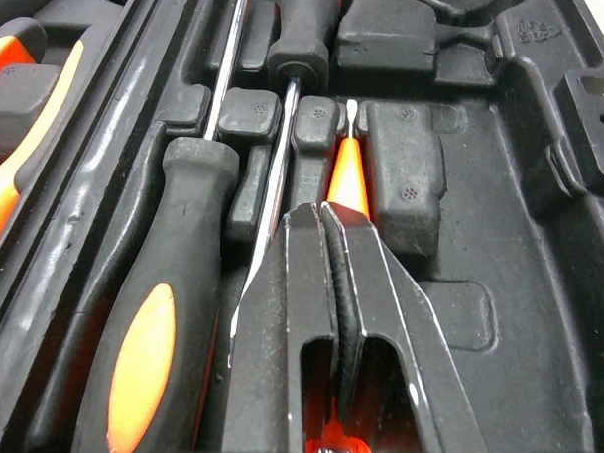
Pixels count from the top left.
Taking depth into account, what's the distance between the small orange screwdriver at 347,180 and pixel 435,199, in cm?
Approximately 2.4 cm.
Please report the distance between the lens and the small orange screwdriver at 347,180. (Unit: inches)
Approximately 4.3 in.
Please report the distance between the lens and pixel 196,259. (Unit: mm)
Approximately 90 mm.
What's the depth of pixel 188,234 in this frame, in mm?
Approximately 94 mm.
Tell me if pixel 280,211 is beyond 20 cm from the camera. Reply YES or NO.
NO.
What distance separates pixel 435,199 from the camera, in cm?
Approximately 10.4 cm.
